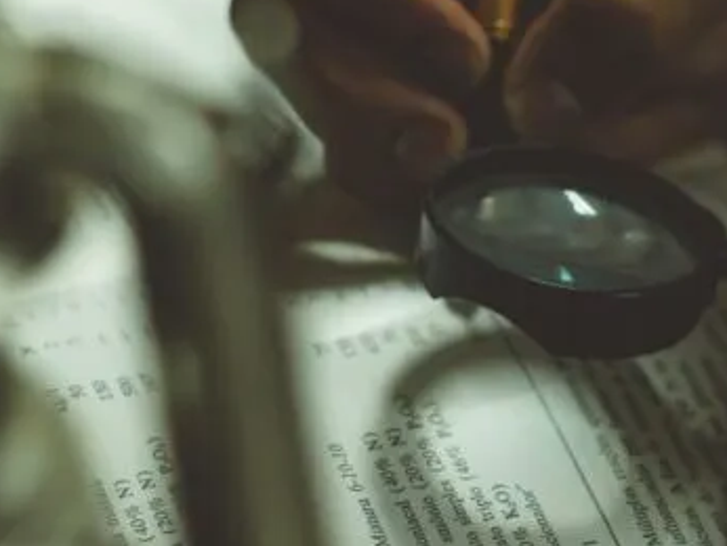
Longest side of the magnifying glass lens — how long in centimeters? 5.1 centimeters
